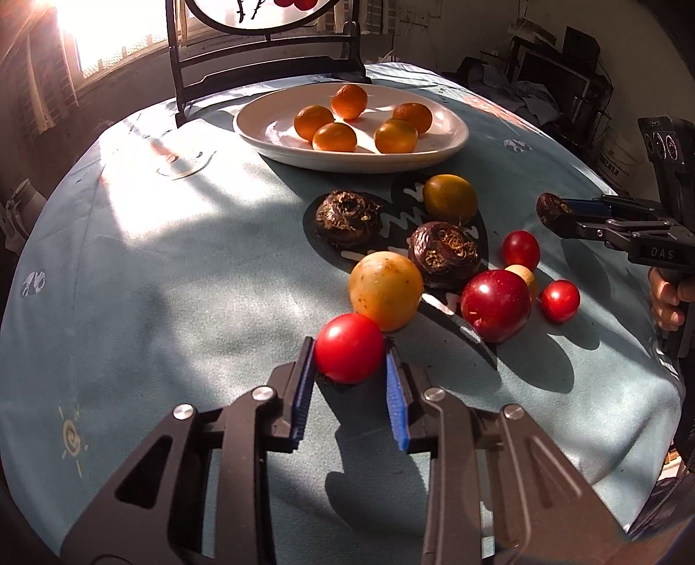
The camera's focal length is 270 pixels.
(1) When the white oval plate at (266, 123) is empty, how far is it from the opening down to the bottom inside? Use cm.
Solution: 3.0 cm
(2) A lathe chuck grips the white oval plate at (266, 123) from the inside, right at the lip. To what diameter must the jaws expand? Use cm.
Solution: 24.3 cm
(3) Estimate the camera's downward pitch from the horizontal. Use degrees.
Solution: 55 degrees
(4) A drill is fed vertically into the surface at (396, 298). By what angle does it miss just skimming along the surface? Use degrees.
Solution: 44 degrees
